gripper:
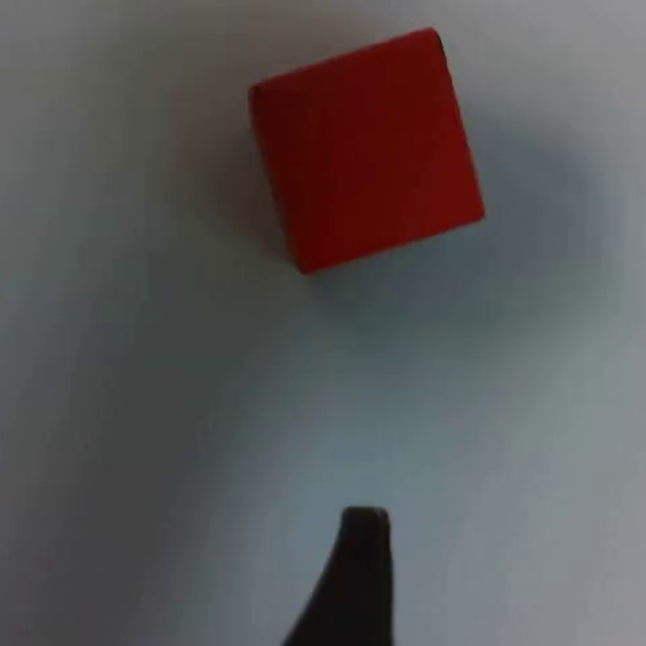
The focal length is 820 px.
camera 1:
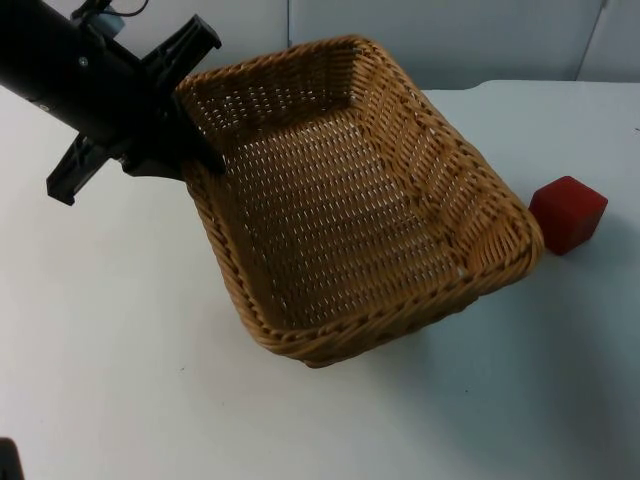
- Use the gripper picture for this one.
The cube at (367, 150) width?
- About 51 mm
